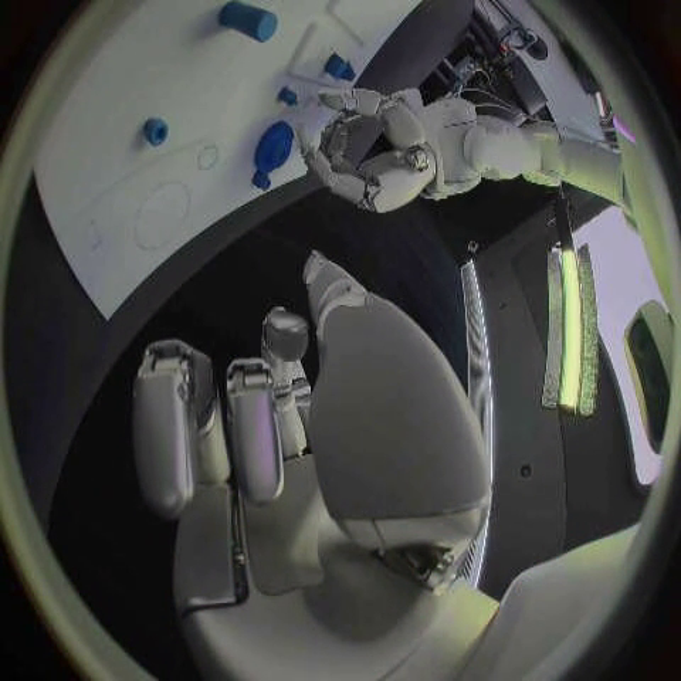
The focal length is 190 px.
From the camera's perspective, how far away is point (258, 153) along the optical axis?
185 millimetres

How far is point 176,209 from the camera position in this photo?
13.7 centimetres
